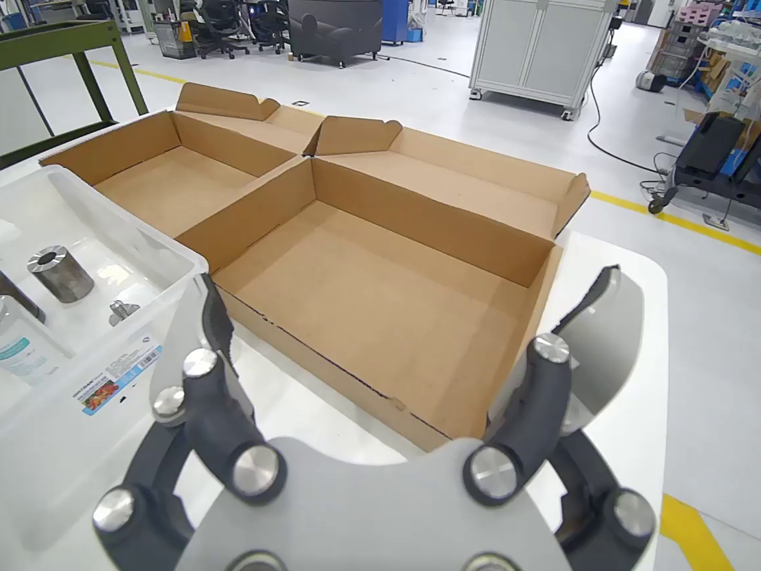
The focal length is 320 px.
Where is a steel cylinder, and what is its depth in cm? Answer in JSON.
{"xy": [60, 275], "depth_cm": 30.5}
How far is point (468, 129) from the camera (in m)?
2.25
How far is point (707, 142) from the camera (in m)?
1.45
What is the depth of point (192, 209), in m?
0.44
